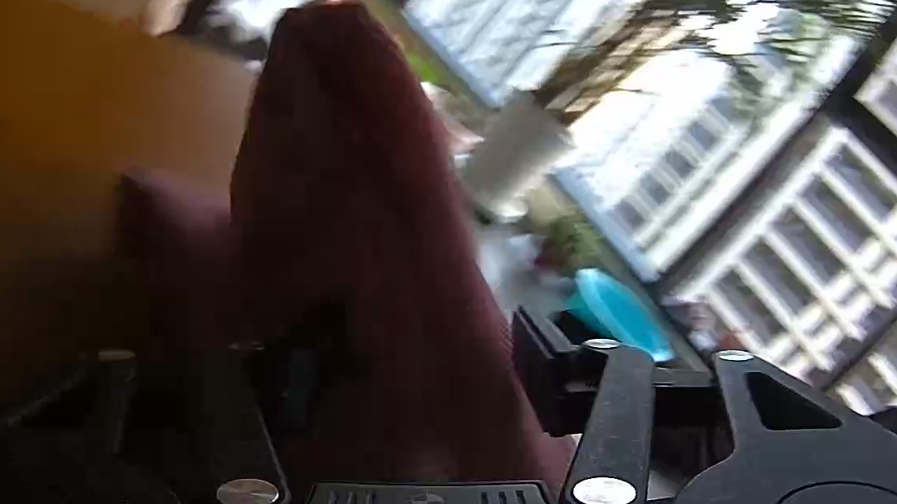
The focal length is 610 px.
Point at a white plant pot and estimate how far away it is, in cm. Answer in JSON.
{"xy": [524, 143], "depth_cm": 193.5}
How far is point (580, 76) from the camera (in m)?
1.93
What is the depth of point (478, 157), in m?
2.04
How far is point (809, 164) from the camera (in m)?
1.70
